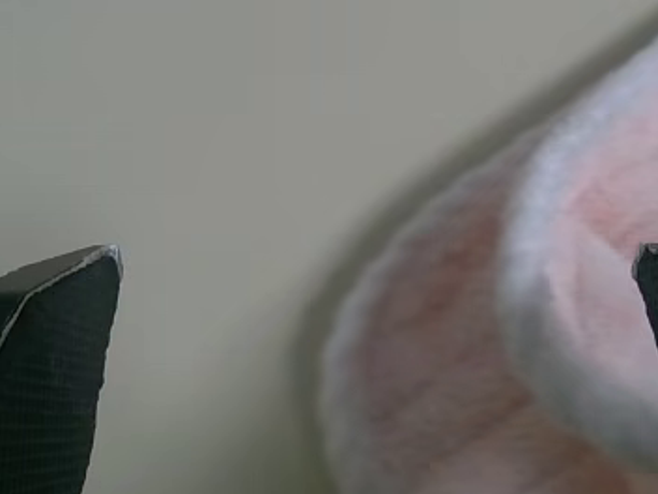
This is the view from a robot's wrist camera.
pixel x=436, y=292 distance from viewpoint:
0.15 m.
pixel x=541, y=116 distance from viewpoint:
0.17 m.
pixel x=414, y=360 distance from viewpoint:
0.15 m.
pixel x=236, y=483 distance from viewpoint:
0.14 m.
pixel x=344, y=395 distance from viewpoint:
0.14 m.
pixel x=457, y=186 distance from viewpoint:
0.16 m.
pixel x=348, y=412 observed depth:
0.14 m.
